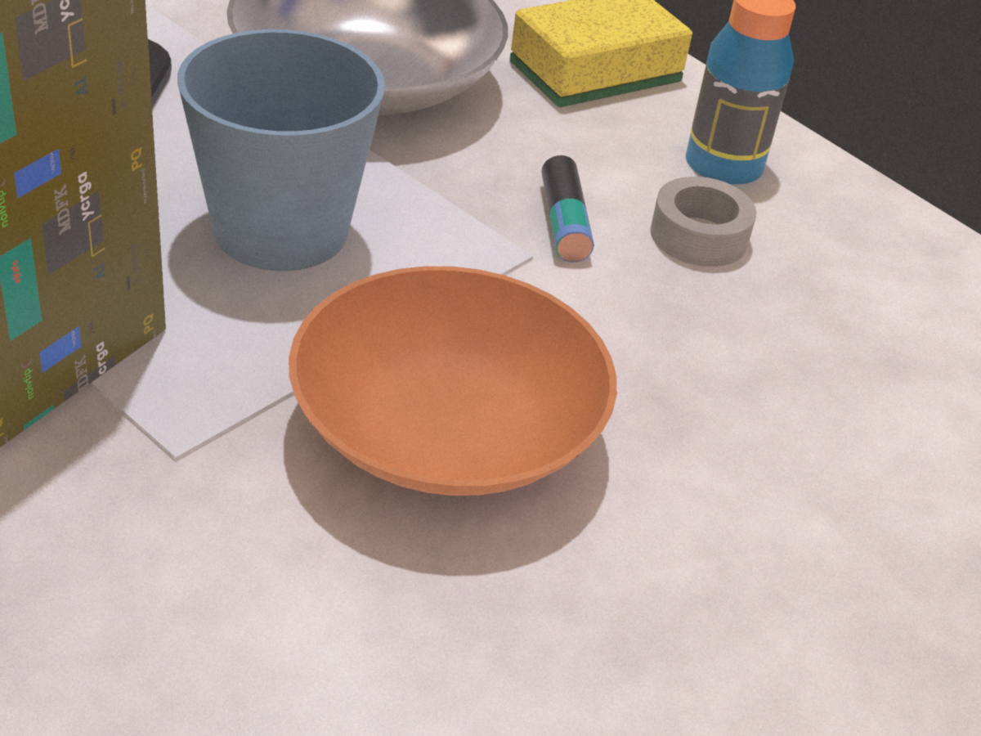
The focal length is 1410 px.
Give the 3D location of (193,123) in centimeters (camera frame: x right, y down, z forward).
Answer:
(-12.5, -10.3, 59.7)

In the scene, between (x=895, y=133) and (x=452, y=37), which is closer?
(x=452, y=37)

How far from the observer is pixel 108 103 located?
20.02 inches

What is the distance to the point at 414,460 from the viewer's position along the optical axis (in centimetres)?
55.4

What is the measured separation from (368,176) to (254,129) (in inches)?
5.15

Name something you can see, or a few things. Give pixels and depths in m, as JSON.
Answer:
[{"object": "bottle", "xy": [742, 92], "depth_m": 0.702}, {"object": "sponge", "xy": [598, 48], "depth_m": 0.766}]

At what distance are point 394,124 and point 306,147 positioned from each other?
16.7 cm

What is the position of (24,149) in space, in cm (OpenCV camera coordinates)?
(-15.9, -7.5, 48.2)

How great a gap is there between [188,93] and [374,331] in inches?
5.01

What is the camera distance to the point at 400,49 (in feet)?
2.611

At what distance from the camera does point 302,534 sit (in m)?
0.528

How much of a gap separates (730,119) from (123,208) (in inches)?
12.59

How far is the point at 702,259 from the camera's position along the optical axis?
0.678m

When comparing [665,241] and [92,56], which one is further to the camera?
[665,241]

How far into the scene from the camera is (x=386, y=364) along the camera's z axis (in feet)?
1.940

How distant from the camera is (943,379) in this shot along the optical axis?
2.086 ft

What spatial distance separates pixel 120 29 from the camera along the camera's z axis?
49.7 centimetres

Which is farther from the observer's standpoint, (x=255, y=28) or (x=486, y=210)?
(x=255, y=28)
